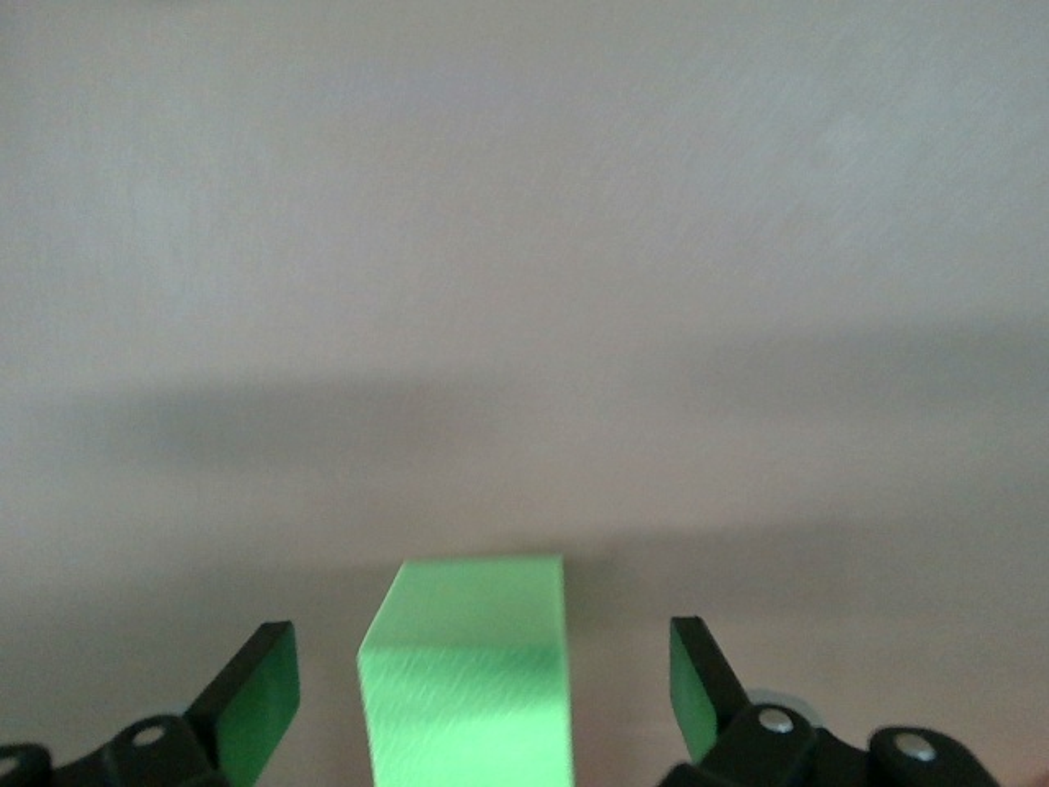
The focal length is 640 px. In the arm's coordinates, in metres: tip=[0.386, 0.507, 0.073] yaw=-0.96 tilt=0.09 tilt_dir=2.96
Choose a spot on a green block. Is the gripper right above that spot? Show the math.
Green block: at (467, 656)
Where the gripper would land: (509, 524)
Offset right in the image ~ -0.007 m
Offset up in the image ~ -0.011 m
Image right, in the arm's axes = (cos(yaw), sin(yaw)) = (cos(-0.96), sin(-0.96)) = (0.574, -0.819)
Image up, in the arm's axes = (-sin(yaw), cos(yaw)) = (0.819, 0.574)
Move = offset right * image right + offset up * image up = -0.007 * (0.574, -0.819) + (-0.011) * (0.819, 0.574) = (-0.013, -0.001) m
New position = tip + move = (0.386, 0.507) + (-0.013, -0.001) = (0.373, 0.506) m
Length of the move = sqrt((-0.013)**2 + (-0.001)**2) = 0.013 m
Lined up (within 0.02 m)? 0.013 < 0.02, so yes
